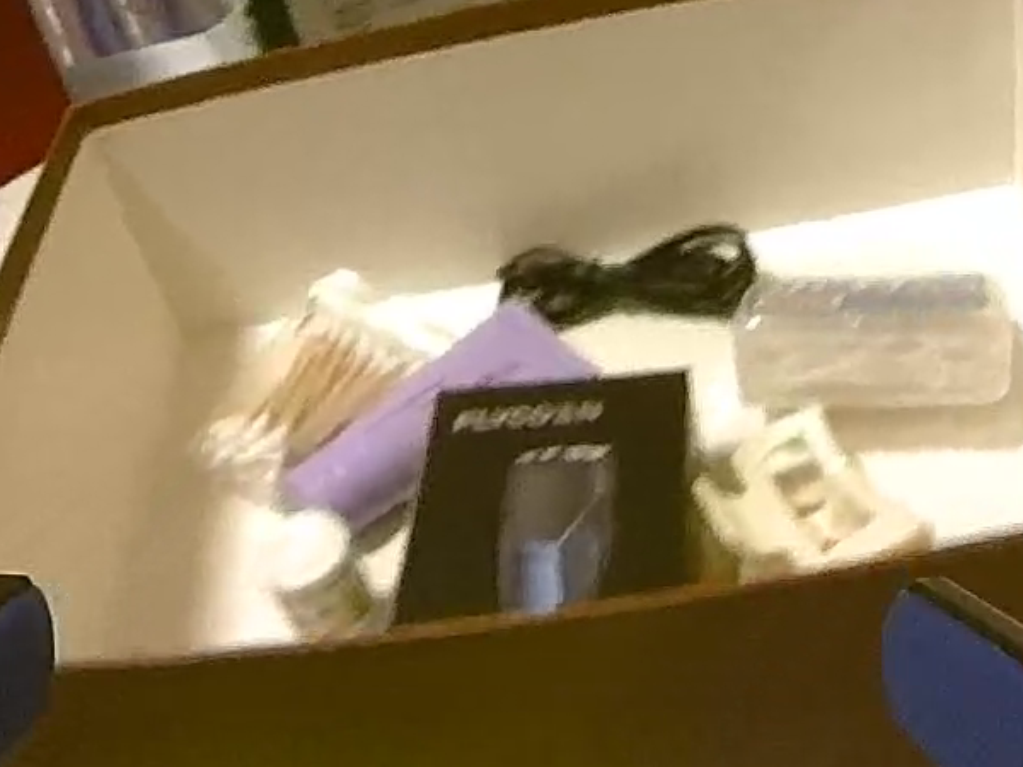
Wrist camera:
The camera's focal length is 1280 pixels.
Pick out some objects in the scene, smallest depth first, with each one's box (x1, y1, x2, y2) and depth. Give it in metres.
1. white plastic part: [694, 409, 931, 580], 0.345 m
2. black product box: [394, 372, 699, 624], 0.353 m
3. purple package: [281, 305, 595, 530], 0.406 m
4. black coiled cable: [498, 225, 755, 327], 0.447 m

